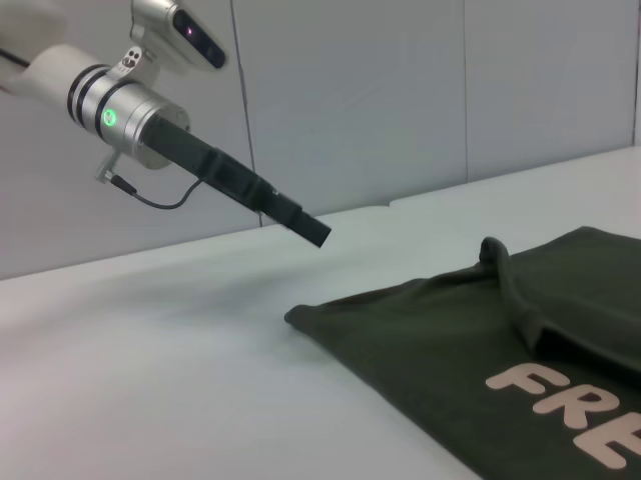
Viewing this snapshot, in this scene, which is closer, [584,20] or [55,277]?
[55,277]

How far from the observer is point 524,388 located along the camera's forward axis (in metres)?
0.39

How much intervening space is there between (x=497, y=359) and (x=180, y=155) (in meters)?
0.29

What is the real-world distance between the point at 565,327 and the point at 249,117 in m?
0.55

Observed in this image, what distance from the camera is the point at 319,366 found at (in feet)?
1.53

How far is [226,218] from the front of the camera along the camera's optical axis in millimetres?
880

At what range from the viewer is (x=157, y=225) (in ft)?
2.75

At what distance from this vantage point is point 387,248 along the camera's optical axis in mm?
743

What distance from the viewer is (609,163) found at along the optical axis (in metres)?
1.09

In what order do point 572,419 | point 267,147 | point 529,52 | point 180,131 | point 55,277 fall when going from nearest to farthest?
point 572,419 < point 180,131 < point 55,277 < point 267,147 < point 529,52

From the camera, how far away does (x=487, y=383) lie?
40.1 cm

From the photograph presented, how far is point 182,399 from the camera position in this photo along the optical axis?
1.440ft

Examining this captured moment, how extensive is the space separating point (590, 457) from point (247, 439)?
19.8 cm

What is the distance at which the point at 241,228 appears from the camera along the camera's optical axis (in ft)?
2.93

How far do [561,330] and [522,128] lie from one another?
718 millimetres

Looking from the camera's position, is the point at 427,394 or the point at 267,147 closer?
the point at 427,394

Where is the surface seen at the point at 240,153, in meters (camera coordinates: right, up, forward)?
(-0.123, 0.127, 0.872)

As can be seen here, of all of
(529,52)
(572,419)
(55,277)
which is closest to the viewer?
(572,419)

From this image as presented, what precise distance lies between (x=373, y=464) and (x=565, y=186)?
28.97 inches

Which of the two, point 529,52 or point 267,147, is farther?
point 529,52

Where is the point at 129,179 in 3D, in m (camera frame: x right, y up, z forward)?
(-0.261, 0.083, 0.809)

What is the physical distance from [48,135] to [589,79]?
0.93m

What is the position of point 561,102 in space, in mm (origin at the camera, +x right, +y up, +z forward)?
(430, 256, 1121)
